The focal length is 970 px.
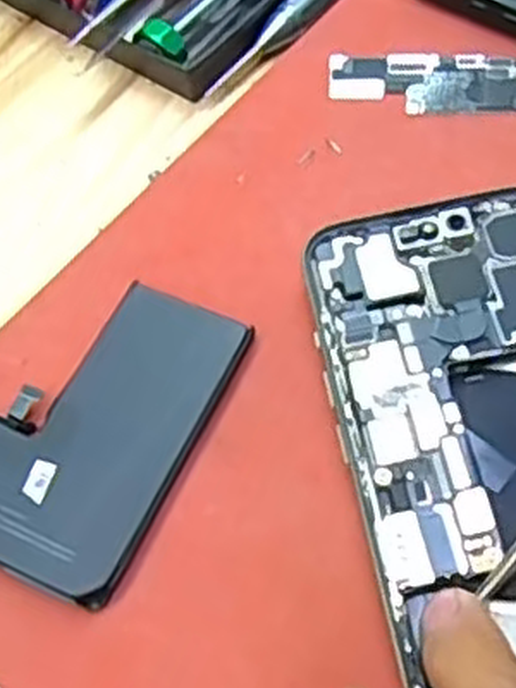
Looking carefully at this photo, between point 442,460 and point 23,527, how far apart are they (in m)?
0.096

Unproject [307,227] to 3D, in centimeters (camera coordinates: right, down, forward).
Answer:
(1.4, -3.2, 26.7)

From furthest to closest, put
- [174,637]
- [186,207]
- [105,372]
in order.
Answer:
[186,207] → [105,372] → [174,637]

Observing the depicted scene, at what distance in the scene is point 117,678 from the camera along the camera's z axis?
21.4 centimetres

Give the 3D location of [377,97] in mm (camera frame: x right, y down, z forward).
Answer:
(36, -75, 287)

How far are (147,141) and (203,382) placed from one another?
3.71 inches

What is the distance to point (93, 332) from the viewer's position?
255 millimetres

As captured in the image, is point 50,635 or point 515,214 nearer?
point 50,635

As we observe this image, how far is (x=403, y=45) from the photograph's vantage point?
11.71 inches

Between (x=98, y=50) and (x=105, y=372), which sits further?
(x=98, y=50)

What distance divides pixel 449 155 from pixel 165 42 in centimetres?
9.3

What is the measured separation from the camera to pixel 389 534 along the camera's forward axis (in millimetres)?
215

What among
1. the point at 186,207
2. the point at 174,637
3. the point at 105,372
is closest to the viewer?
the point at 174,637

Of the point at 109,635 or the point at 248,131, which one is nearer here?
the point at 109,635

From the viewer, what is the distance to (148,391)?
23.8cm

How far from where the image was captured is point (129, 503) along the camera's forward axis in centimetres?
22.6

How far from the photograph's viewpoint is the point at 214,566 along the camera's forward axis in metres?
0.224

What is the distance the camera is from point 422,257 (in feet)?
0.801

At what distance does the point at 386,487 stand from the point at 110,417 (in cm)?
6.8

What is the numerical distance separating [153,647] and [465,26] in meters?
0.205

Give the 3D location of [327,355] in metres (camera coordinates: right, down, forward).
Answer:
(0.017, 0.003, 0.236)

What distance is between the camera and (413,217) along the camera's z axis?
249mm
